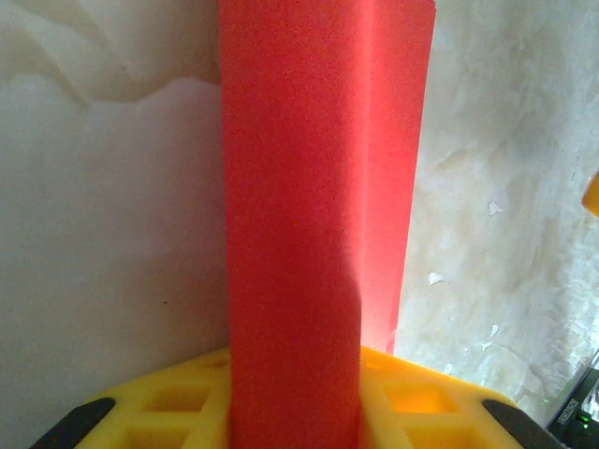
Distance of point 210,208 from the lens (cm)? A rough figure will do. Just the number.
8
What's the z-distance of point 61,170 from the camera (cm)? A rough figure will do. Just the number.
6
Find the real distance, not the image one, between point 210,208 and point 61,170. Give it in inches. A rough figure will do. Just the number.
1
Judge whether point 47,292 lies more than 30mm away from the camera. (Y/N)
Y
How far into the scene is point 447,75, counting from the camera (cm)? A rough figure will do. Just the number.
13
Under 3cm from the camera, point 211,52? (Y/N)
N
